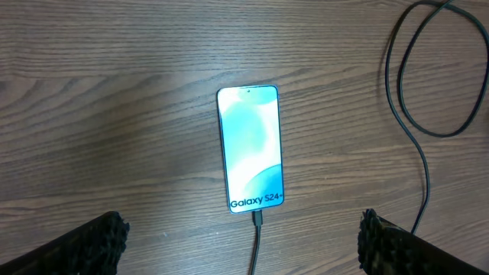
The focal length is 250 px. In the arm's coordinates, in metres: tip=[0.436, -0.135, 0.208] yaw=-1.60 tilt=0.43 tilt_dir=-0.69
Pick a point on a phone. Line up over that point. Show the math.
Phone: pixel (247, 103)
Going straight down, the gripper lands at: (196, 144)
Offset right in the picture: about 0.060 m
Offset up in the picture: about 0.050 m
Picture right, in the arm's axes = (cos(yaw), sin(yaw)) = (cos(-1.60), sin(-1.60)) = (-0.029, -1.000)
Picture up, in the arm's axes = (-sin(yaw), cos(yaw)) = (1.000, -0.029)
Move = offset right * picture right + offset up * picture up = 0.060 * (-0.029, -1.000) + 0.050 * (1.000, -0.029) = (0.048, -0.061) m
Goal = tip + move = (0.436, -0.135) + (0.048, -0.061) = (0.484, -0.196) m
Length of the move = sqrt(0.048^2 + (-0.061)^2) = 0.078 m
Already lined up (within 0.02 m)? 0.078 >= 0.02, so no
